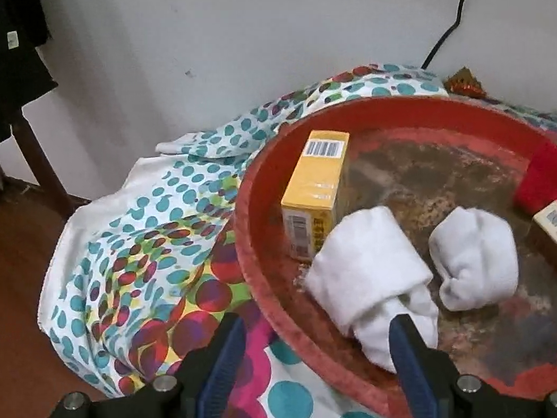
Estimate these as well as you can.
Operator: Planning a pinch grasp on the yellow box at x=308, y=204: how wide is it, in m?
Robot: Probably around 0.031 meters.
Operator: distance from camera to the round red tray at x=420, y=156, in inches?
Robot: It's 11.8 inches away.
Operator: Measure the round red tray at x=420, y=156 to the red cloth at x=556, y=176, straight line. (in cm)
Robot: Looks like 13.2 centimeters.
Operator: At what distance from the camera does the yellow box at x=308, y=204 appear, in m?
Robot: I'd say 0.182 meters.
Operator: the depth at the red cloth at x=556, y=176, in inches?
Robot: Depth: 8.4 inches.
